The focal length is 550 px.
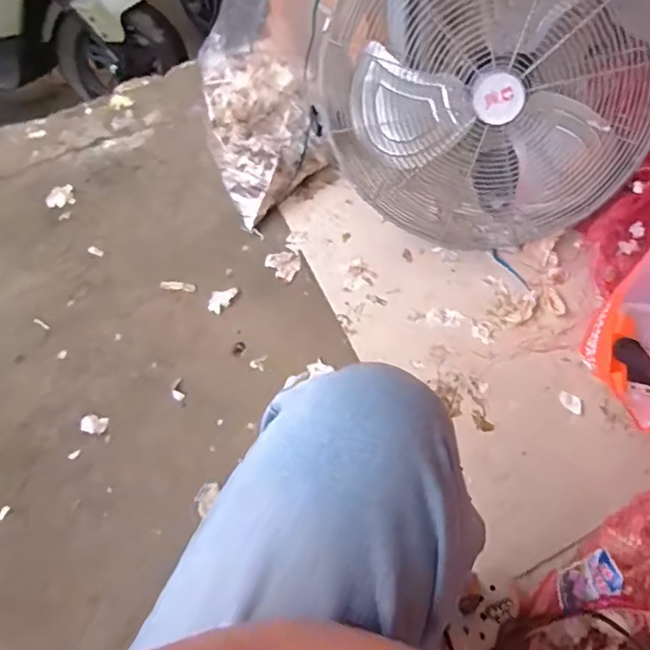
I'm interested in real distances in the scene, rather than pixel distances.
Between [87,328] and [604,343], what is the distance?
855mm

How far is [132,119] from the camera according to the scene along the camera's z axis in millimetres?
1314

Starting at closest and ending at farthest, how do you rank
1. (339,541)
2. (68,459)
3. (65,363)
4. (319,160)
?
(339,541) → (68,459) → (65,363) → (319,160)

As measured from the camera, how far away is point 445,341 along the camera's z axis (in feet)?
2.927

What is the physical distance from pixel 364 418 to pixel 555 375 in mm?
599

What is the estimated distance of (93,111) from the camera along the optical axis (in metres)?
1.363

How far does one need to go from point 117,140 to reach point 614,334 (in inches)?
44.60

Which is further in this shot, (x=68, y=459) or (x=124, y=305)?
(x=124, y=305)

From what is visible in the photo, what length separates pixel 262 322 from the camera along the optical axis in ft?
3.190

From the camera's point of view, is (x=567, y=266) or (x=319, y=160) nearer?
(x=567, y=266)

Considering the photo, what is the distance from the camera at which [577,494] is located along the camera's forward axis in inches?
29.08

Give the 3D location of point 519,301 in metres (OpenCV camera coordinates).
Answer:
(0.335, -0.041, 0.903)

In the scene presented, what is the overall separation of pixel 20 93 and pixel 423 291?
1492 millimetres

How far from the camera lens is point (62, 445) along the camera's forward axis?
0.906 metres

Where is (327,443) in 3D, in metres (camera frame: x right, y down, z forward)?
(0.003, 0.070, 0.332)

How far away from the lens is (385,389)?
33.9cm

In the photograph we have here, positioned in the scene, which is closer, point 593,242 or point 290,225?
point 593,242

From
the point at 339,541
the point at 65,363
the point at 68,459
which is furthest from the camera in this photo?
the point at 65,363

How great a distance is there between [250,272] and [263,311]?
3.63 inches

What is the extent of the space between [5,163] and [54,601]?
0.950 metres

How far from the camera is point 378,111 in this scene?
83.9 centimetres

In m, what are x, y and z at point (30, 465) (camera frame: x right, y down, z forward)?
(-0.439, 0.207, 0.895)

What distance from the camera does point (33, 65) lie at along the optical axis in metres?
1.654
